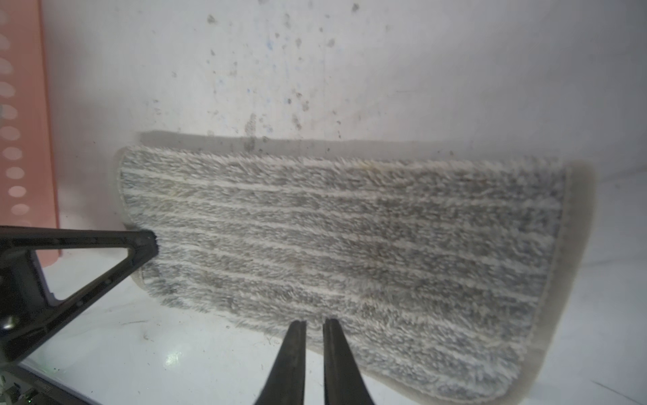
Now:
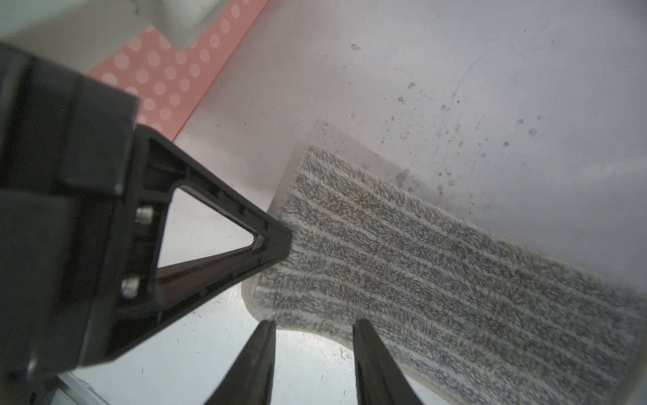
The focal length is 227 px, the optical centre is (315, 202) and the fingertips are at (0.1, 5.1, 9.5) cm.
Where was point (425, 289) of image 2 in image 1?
[291, 255]
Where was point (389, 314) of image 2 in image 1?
[258, 292]
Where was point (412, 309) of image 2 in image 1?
[285, 281]
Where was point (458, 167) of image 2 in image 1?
[307, 79]
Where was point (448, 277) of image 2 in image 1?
[309, 234]
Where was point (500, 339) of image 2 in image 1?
[387, 286]
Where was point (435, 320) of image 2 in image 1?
[313, 285]
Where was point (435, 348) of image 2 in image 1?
[320, 315]
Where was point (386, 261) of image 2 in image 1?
[239, 236]
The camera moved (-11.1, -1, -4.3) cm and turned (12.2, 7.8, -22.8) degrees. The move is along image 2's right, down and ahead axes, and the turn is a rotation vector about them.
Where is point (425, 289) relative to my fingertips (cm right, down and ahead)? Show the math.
In image 1: (291, 255)
Lens distortion: small
Corrected for the turn = (291, 255) rotated by (-12.2, -7.8, 22.8) degrees = (226, 289)
Shift in x = 226 - 425 = -199 px
Pixels from centre = 226 - 315 = -89 px
Depth = (focal length * move right - pixels from centre * move ahead) / shift = (227 * (-11.1) - (-89) * (-4.3)) / (-199) = (-2519.7 - 382.7) / (-199) = -2902.4 / (-199) = 14.6 cm
Right of the camera ≈ 7.1 cm
Down from the camera ≈ 5.2 cm
From the fingertips = (right, down, depth) - fingertips = (7.1, 5.2, 14.6) - (0.1, 5.1, 9.5) = (7.0, 0.1, 5.1) cm
Would closing now pinch that exact spot? no
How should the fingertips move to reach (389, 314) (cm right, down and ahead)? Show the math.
In image 1: (258, 292)
Lens distortion: small
Corrected for the turn = (258, 292) rotated by (-12.2, -7.8, 22.8) degrees = (169, 318)
Shift in x = 169 - 389 = -220 px
Pixels from centre = 169 - 315 = -146 px
Depth = (focal length * move right - pixels from centre * move ahead) / shift = (227 * (-11.1) - (-146) * (-4.3)) / (-220) = (-2519.7 - 627.8) / (-220) = -3147.5 / (-220) = 14.3 cm
Right of the camera ≈ 4.7 cm
Down from the camera ≈ 6.6 cm
From the fingertips = (right, down, depth) - fingertips = (4.7, 6.6, 14.3) - (0.1, 5.1, 9.5) = (4.6, 1.5, 4.8) cm
Would closing now pinch that exact spot? no
